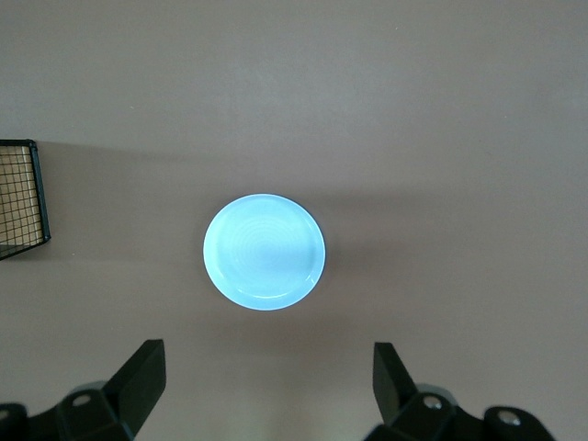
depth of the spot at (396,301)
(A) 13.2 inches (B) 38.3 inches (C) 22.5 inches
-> (C)
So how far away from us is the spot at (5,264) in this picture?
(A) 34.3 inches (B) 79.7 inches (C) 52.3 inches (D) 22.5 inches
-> (D)
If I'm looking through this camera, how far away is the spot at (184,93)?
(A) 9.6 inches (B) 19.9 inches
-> (B)
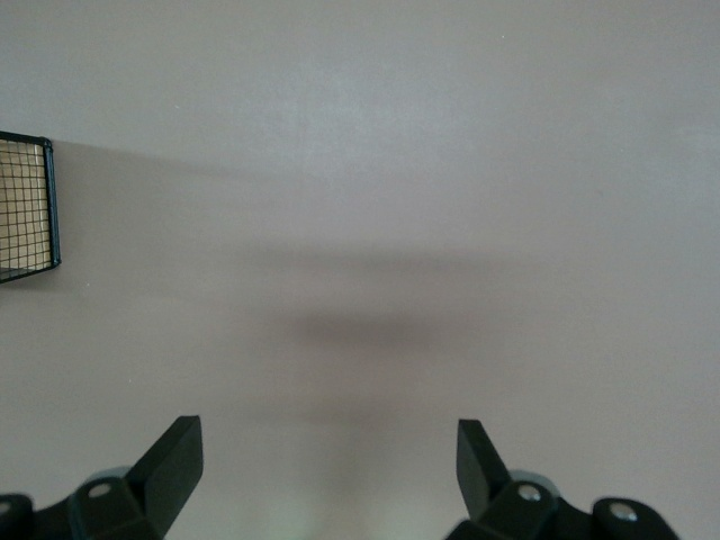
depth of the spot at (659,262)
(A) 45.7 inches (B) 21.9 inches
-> (B)
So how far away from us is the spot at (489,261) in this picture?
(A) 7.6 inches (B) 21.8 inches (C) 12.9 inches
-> (B)
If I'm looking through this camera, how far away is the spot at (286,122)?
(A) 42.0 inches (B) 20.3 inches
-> (B)
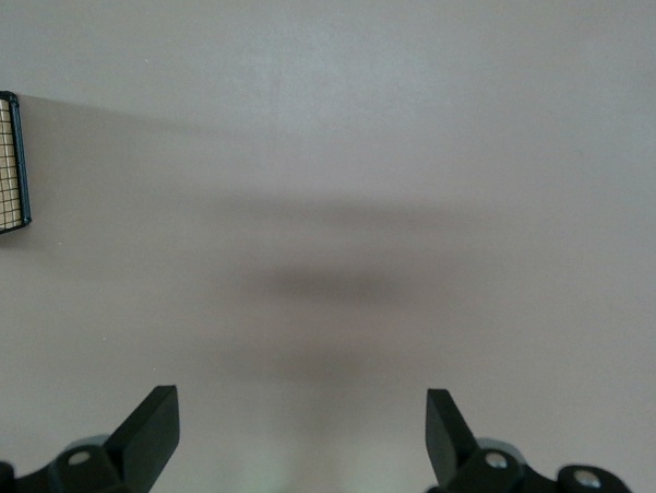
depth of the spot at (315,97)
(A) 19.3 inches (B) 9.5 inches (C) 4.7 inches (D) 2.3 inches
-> (A)
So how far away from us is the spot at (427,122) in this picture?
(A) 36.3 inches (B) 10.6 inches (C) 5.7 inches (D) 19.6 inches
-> (D)
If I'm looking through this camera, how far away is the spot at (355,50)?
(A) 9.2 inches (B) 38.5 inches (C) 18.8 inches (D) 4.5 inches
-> (C)
